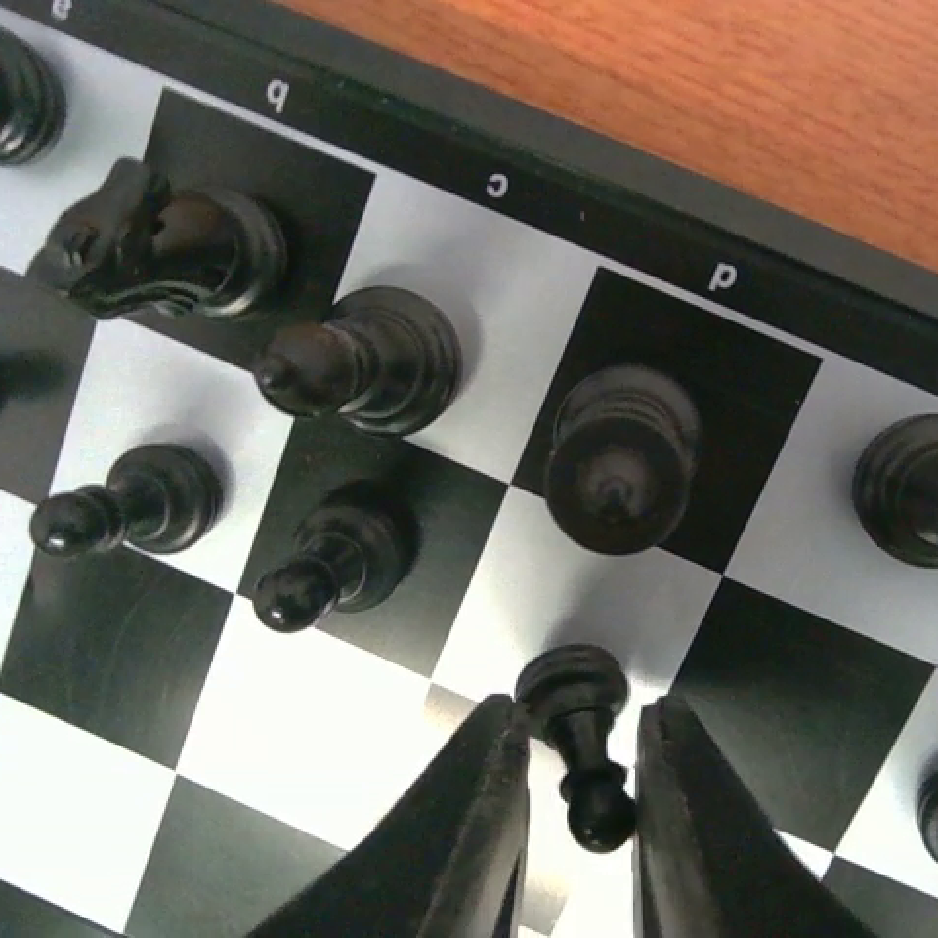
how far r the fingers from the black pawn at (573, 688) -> About 0.6 centimeters.
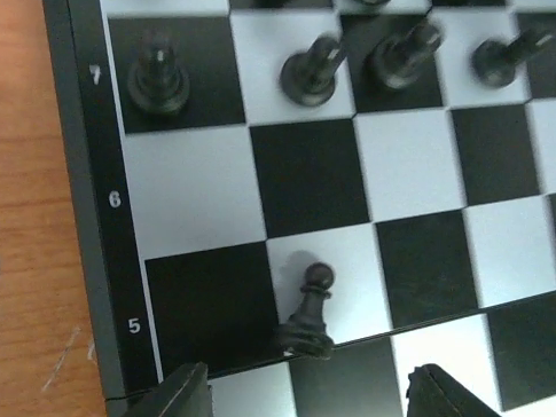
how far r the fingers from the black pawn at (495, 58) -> About 11.4 centimeters.
